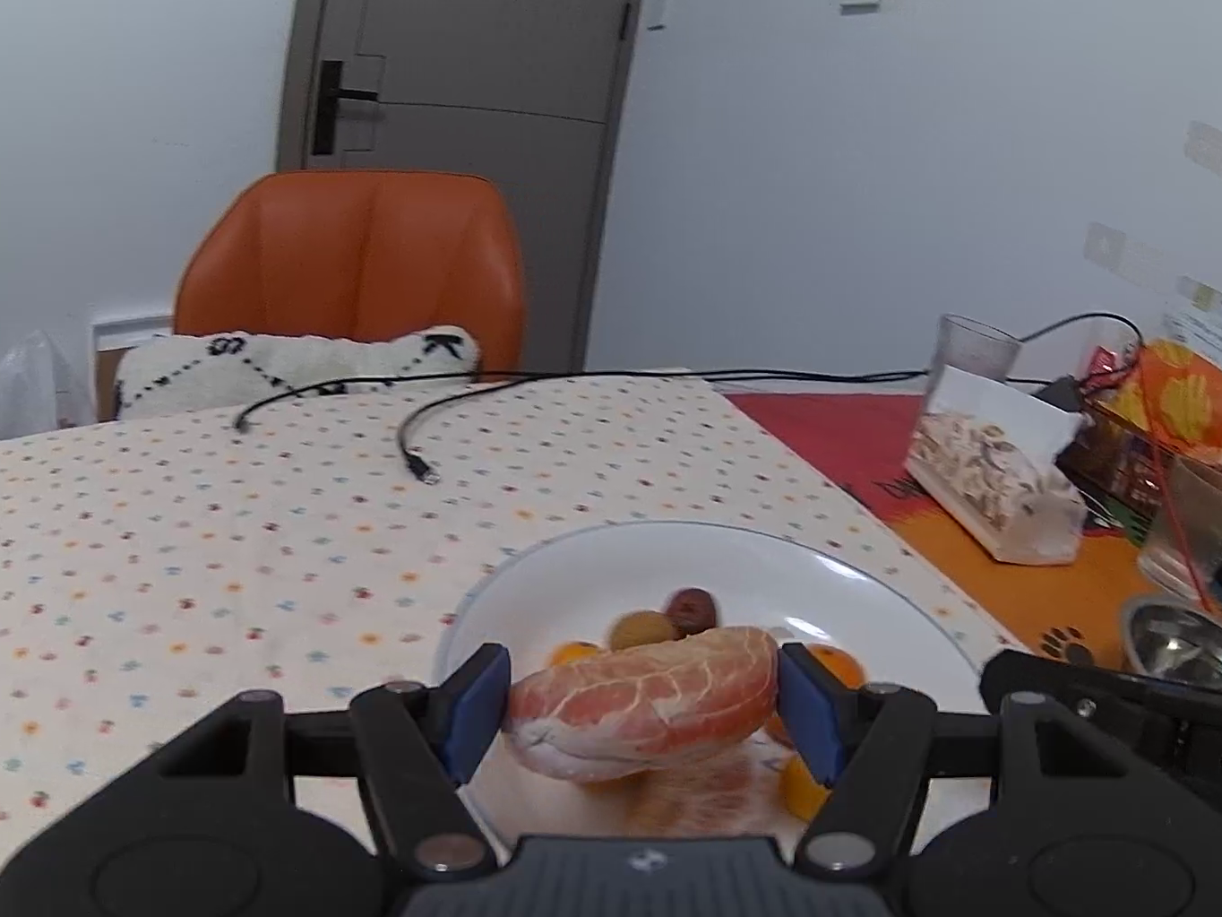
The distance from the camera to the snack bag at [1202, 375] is 0.517 meters.
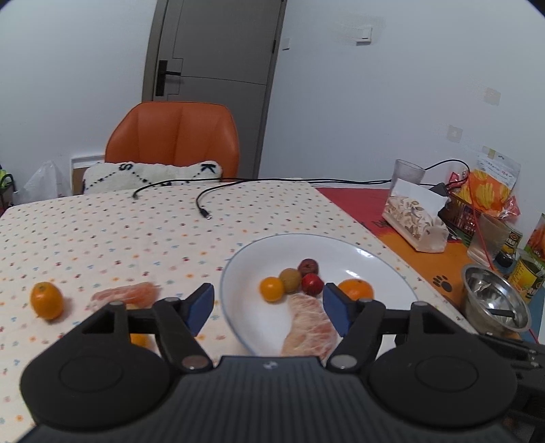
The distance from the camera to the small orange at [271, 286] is 0.244 meters.
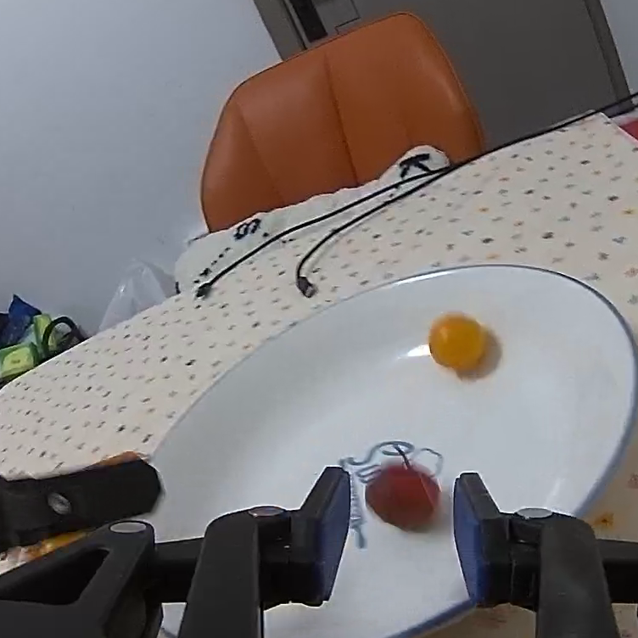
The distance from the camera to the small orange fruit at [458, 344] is 0.271 meters.
